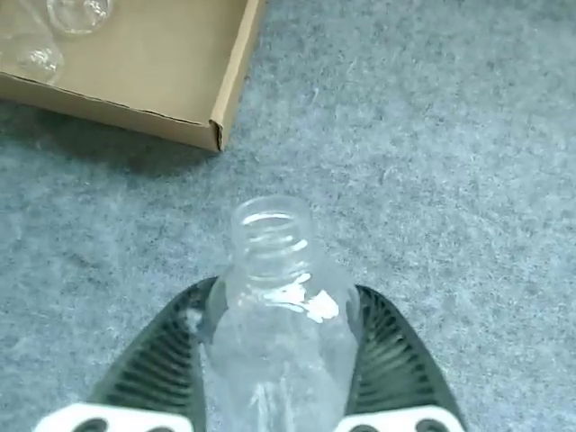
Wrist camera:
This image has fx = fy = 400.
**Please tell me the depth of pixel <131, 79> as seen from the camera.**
Approximately 23.4 cm.

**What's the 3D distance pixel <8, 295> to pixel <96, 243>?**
Approximately 4.9 cm.

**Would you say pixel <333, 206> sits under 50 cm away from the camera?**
Yes.

